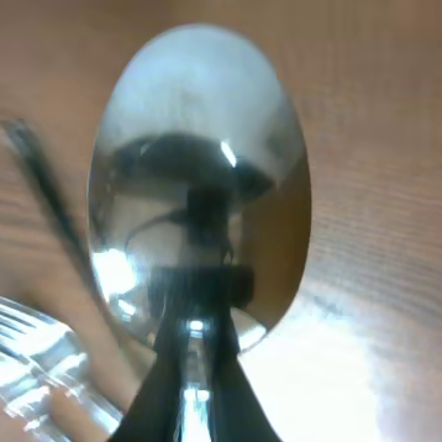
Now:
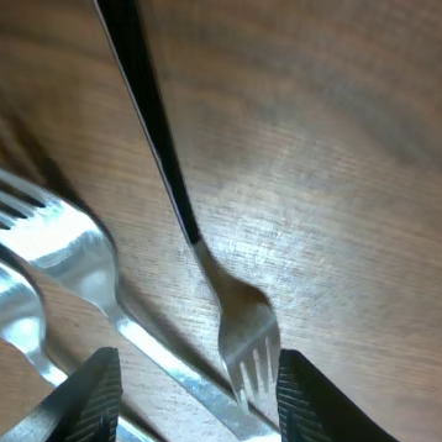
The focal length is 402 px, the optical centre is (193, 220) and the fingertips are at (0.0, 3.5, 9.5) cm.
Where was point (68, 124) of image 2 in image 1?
[50, 284]
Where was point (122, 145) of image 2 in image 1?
[77, 292]
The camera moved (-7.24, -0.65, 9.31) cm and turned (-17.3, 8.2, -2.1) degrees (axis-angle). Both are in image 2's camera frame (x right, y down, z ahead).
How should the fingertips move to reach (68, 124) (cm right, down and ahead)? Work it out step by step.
In image 1: (50, 284)
Lens distortion: small
With the camera's turn undone = (50, 284) rotated by (17.3, -8.2, 2.1) degrees = (-19, 155)
Shift in x = -19 - 68 = -87 px
Pixels from centre = -19 - 193 = -212 px
Depth = (focal length · move right - pixels from centre · move ahead) / shift = (402 · (-7.24) - (-212) · 9.31) / (-87) = (-2910.48 - (-1973.72)) / (-87) = -936.76 / (-87) = 10.8 cm
Right of the camera = (x - centre x) · depth / focal length = (68 - 193) · 10.8 / 402 = -3.4 cm
Down from the camera = (y - centre y) · depth / focal length = (124 - 220) · 10.8 / 402 = -2.6 cm
From the fingertips = (right, down, depth) - fingertips = (-3.4, -2.6, 10.8) - (0.0, 3.5, 9.5) = (-3.4, -6.1, 1.3) cm
Is that point where the fingertips would close? no
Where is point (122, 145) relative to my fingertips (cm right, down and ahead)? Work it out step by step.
In image 1: (77, 292)
Lens distortion: small
With the camera's turn undone = (77, 292) rotated by (17.3, -8.2, 2.1) degrees = (12, 164)
Shift in x = 12 - 122 = -110 px
Pixels from centre = 12 - 193 = -181 px
Depth = (focal length · move right - pixels from centre · move ahead) / shift = (402 · (-7.24) - (-181) · 9.31) / (-110) = (-2910.48 - (-1685.11)) / (-110) = -1225.37 / (-110) = 11.1 cm
Right of the camera = (x - centre x) · depth / focal length = (122 - 193) · 11.1 / 402 = -2.0 cm
Down from the camera = (y - centre y) · depth / focal length = (145 - 220) · 11.1 / 402 = -2.1 cm
From the fingertips = (right, down, depth) - fingertips = (-2.0, -2.1, 11.1) - (0.0, 3.5, 9.5) = (-2.0, -5.6, 1.6) cm
Is that point where the fingertips would close? no
